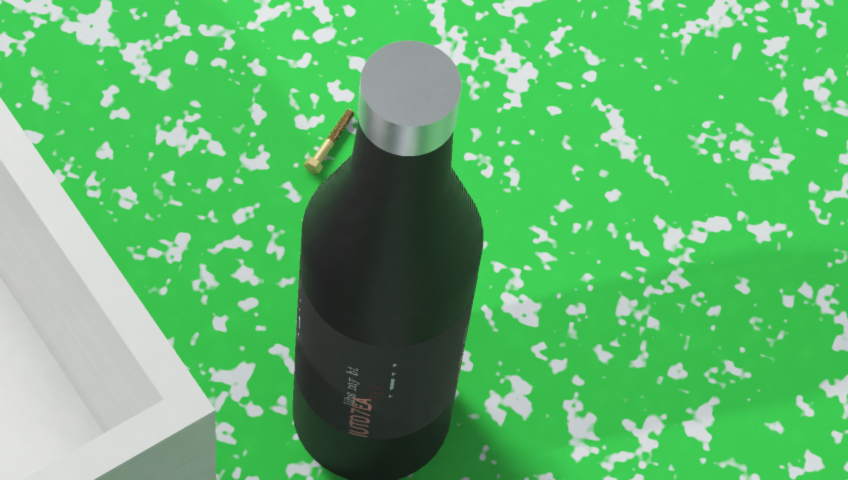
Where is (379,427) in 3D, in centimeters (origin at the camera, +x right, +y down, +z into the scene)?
(-1.6, 6.6, 87.7)

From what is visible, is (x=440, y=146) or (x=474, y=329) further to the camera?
(x=474, y=329)

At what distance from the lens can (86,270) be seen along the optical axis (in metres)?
0.821

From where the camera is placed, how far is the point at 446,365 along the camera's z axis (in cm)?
85.4

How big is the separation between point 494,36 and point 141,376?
27.2 cm

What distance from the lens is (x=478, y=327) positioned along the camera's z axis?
0.955 meters

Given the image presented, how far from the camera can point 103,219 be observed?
0.967 m

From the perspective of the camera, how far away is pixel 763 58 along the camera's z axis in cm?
102.4

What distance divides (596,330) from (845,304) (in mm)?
100

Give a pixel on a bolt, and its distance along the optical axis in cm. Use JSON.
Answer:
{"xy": [328, 144], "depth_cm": 98.4}

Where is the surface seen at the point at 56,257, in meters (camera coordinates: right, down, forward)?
(-0.124, 0.006, 0.838)

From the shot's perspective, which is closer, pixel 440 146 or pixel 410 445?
pixel 440 146

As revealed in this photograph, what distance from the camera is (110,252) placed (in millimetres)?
960

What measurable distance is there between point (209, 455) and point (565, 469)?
0.161 metres

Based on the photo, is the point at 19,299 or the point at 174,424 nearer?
the point at 174,424

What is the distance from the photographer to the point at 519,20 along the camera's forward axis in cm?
102.4

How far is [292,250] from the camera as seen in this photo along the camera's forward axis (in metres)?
0.966

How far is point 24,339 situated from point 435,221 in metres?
0.224
